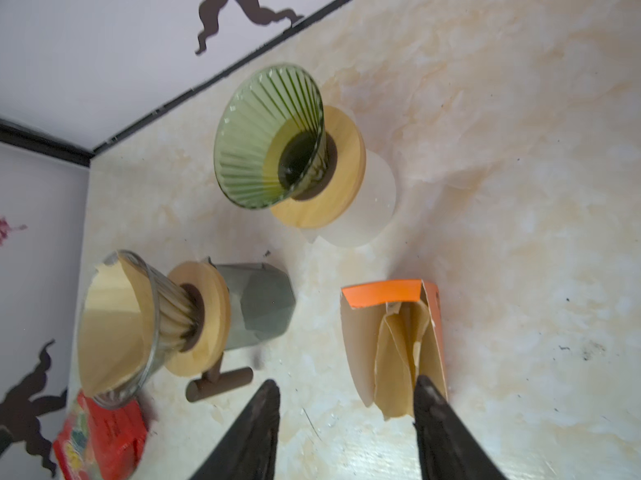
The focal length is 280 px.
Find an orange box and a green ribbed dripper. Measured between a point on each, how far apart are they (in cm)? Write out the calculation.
Orange box: pixel (389, 311), depth ≈ 17.7 cm
Green ribbed dripper: pixel (269, 153), depth ≈ 23.9 cm
Gap in the image plane ≈ 14.5 cm
Depth gap = 23.9 - 17.7 = 6.2 cm
Distance = √(gap in the image plane² + depth gap²) = √(14.5² + 6.2²) = 15.8 cm
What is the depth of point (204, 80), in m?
0.519
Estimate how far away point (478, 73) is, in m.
0.276
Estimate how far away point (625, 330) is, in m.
0.202
